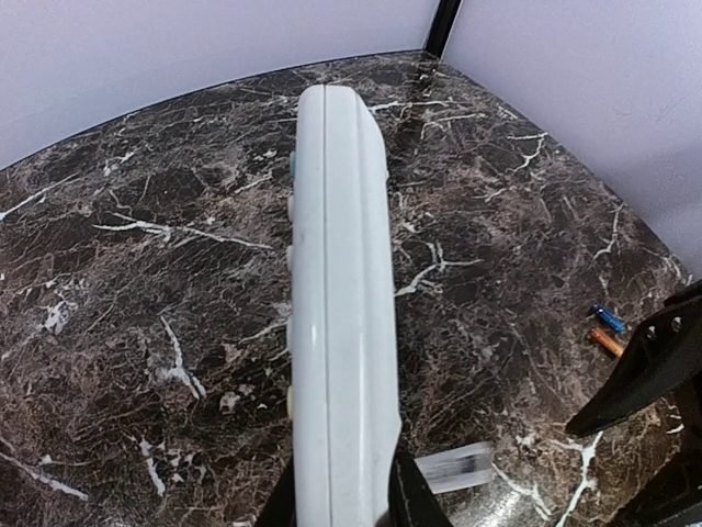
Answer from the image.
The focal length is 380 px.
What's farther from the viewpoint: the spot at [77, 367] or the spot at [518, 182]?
Looking at the spot at [77, 367] and the spot at [518, 182], the one further back is the spot at [518, 182].

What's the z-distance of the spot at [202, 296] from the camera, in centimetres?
From the viewpoint of this photo, the spot at [202, 296] is 27.4 centimetres away.

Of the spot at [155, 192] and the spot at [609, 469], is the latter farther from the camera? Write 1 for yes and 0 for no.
0

